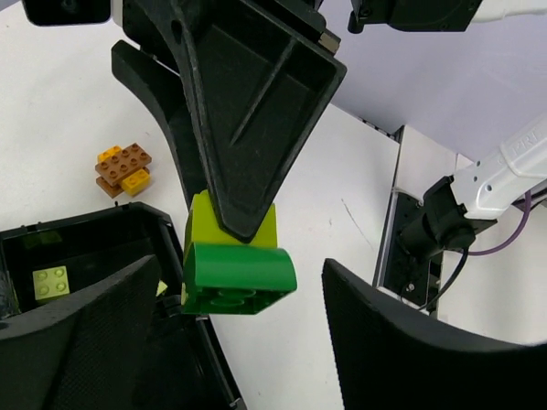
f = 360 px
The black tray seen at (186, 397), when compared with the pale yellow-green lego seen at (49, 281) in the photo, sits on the right.
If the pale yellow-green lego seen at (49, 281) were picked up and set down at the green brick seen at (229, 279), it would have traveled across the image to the right.
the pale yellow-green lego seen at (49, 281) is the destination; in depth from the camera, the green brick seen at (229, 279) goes farther
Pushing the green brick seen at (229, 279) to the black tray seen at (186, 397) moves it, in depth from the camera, farther
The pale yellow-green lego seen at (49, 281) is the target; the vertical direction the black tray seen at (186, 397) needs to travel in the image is up.
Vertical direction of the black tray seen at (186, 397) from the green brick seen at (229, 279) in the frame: down
